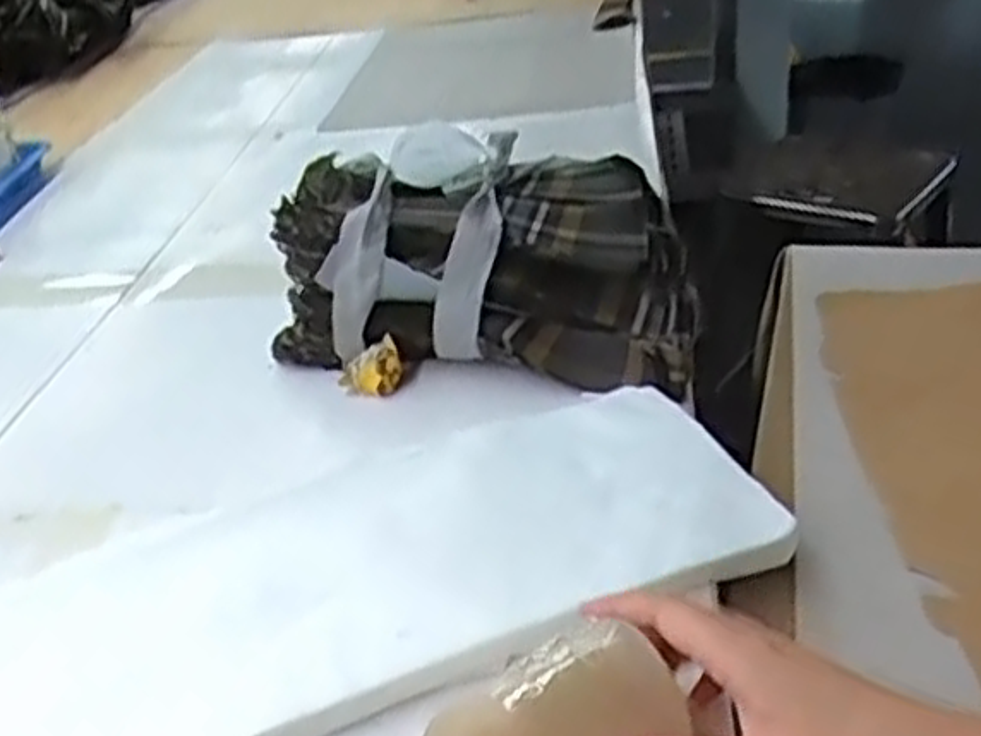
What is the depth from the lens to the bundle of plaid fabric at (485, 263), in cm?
79.3
